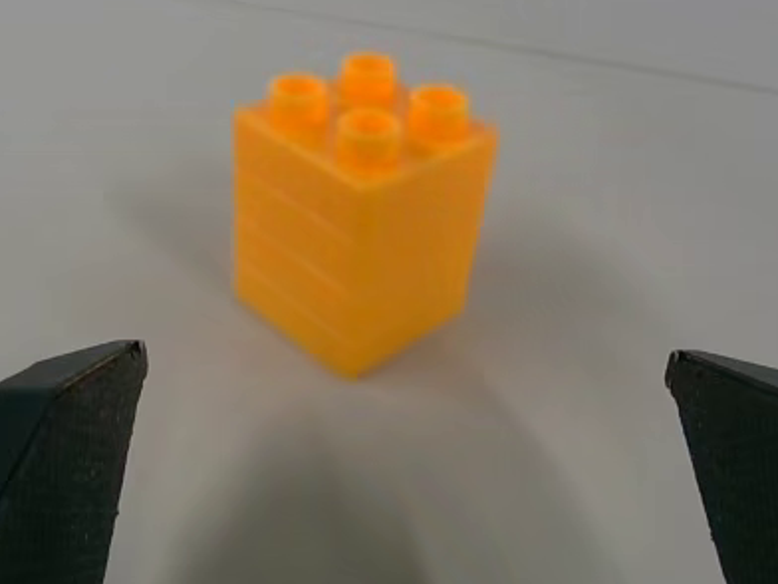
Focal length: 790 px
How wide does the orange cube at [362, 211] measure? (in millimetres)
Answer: 45 mm.
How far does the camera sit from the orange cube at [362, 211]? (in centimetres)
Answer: 12.0 cm.
